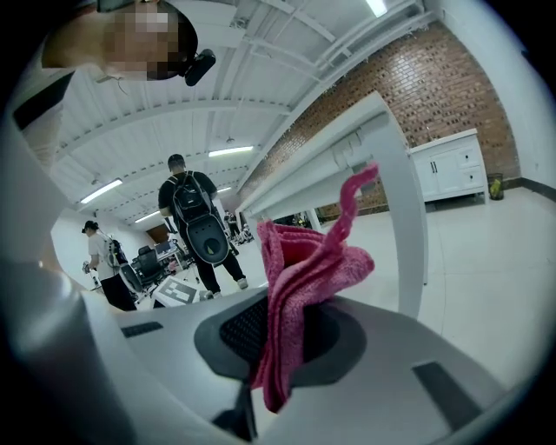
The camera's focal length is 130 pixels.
Prompt: depth check: point [230, 159] vs point [274, 175], which is farther
Reply in plain English.
Response: Ranking point [230, 159] and point [274, 175] by depth, the farther comes out as point [230, 159].

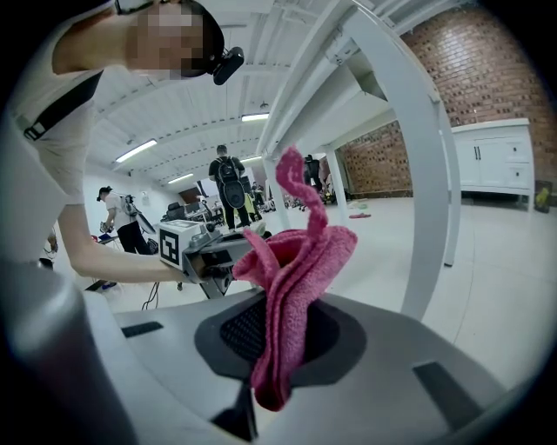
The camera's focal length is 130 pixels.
Prompt: depth check: point [359, 178] vs point [181, 217], which is farther
Reply in plain English.
Response: Ranking point [359, 178] and point [181, 217] by depth, the farther comes out as point [181, 217].

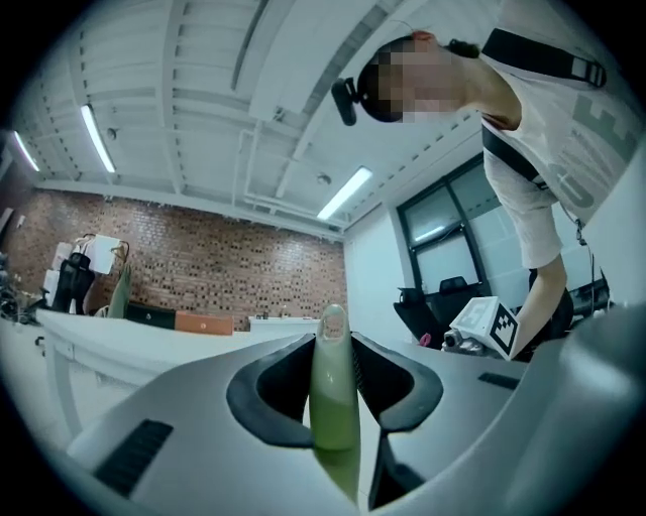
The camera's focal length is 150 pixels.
Prompt: depth check: point [393, 199] vs point [314, 249], which is farther
Reply in plain English.
Response: Ranking point [393, 199] and point [314, 249] by depth, the farther comes out as point [314, 249].

